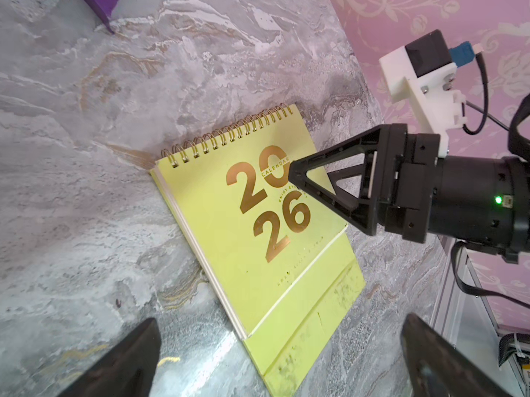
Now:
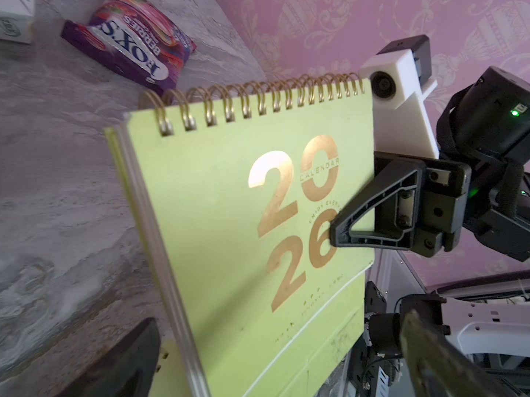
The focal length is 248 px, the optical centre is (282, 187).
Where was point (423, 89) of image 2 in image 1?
moved
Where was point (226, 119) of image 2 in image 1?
moved
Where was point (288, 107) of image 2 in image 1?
moved
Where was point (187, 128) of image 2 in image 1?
moved
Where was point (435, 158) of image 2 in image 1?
moved
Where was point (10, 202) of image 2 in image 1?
out of view
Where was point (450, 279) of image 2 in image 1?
out of view
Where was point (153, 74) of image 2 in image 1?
out of view
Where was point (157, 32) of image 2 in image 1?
out of view
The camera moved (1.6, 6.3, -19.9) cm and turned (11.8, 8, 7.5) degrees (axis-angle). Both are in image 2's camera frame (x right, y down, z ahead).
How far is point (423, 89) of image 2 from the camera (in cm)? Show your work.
Same point in image 1: it moved, so can't triangulate
Estimated depth ≈ 17.9 cm
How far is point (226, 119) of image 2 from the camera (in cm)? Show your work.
Same point in image 1: it moved, so can't triangulate
Estimated depth ≈ 9.6 cm
